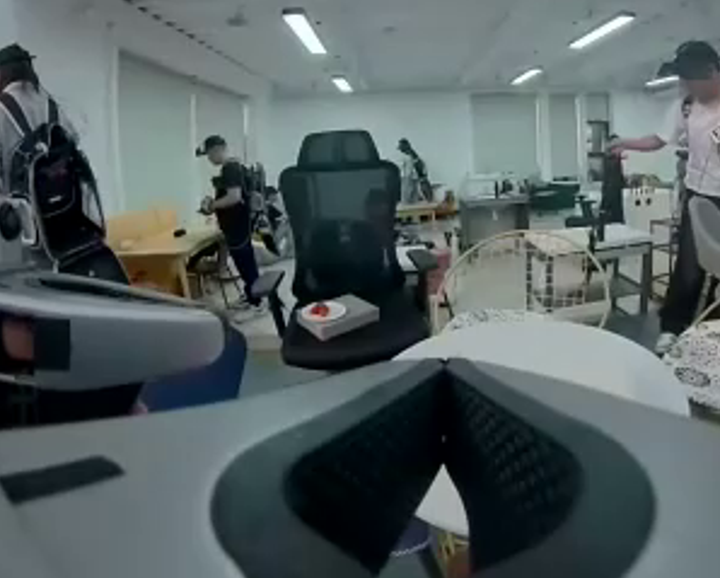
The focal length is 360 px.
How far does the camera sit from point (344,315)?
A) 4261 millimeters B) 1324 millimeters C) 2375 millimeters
B
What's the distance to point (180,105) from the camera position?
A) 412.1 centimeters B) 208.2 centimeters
A
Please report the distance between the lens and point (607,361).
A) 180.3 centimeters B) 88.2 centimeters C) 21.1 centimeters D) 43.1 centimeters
D
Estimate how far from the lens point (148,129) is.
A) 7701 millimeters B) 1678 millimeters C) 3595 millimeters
C
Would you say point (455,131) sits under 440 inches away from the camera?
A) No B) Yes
B
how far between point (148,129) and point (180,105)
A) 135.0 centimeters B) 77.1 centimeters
B
